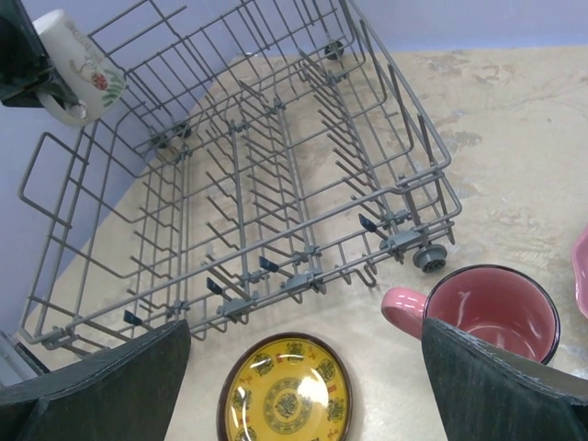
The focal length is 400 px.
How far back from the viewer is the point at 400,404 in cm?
37.2

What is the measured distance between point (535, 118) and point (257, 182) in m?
0.378

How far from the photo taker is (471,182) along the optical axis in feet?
1.557

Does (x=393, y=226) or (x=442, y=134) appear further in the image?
(x=442, y=134)

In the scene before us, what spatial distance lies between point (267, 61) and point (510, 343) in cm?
66.2

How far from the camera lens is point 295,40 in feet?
2.484

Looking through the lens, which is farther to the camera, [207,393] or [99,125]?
[99,125]

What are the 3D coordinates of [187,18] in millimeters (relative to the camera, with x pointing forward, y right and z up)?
(820, -216, 411)

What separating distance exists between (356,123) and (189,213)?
30.0 cm

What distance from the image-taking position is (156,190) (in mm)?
725

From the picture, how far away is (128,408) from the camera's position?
9.5 cm

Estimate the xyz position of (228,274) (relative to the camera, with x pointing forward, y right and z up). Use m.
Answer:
(0.530, -0.086, -0.071)

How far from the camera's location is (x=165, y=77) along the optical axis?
79.6cm

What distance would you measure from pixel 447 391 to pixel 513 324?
0.745 feet

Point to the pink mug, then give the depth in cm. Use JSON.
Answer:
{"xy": [490, 317], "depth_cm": 31.3}

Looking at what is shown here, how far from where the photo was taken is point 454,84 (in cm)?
58.0

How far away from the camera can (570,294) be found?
1.186 ft

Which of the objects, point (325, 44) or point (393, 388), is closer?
point (393, 388)
